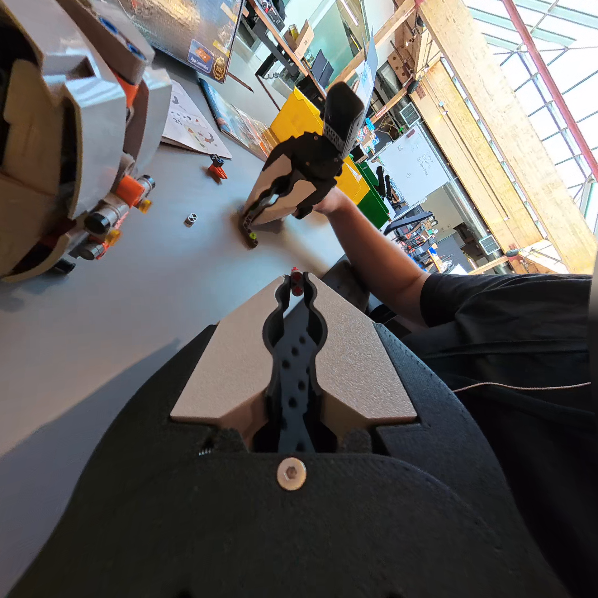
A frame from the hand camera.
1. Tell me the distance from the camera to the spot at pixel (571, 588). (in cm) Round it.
16 cm
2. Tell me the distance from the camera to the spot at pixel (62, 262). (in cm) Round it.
14 cm
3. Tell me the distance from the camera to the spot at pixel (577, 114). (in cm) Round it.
471 cm
